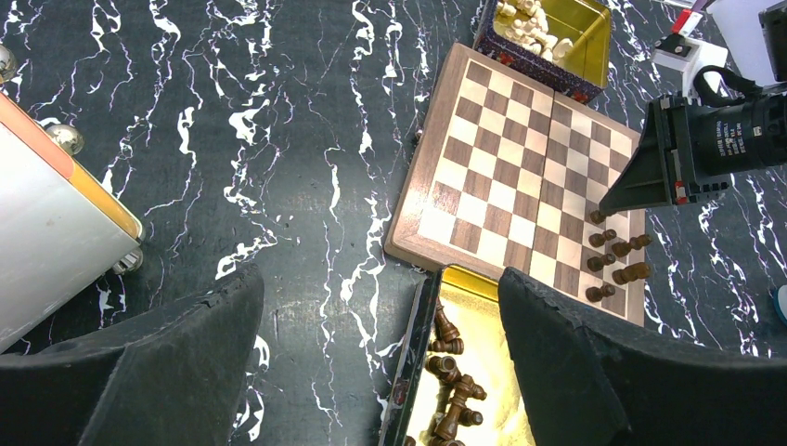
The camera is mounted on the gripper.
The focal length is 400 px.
fingertip-to-dark pawn at pixel column 597, row 293 distance (cm): 34
the gold tray at pixel column 468, row 290 ahead of fingertips along the approach axis (cm): 12
the board at pixel column 520, row 160 separation from fingertips (cm): 35
the gold tray at pixel column 468, row 290 lateral side vs the fingertips: right
